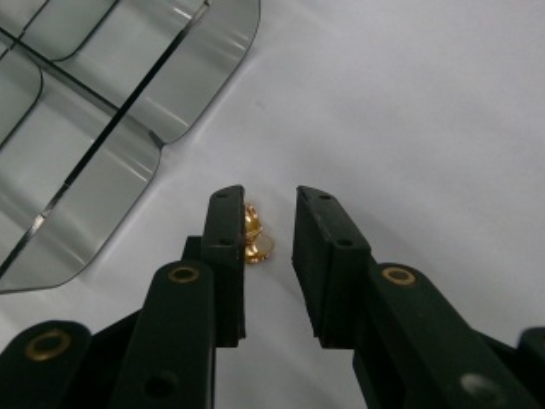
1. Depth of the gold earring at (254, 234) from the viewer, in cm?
approximately 13.1 cm
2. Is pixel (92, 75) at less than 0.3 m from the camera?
yes
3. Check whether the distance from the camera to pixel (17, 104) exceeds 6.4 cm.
yes
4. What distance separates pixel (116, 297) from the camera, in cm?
approximately 12.9 cm
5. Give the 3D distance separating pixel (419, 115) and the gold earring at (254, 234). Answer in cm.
approximately 7.4 cm
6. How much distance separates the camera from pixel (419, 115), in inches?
approximately 5.5 in
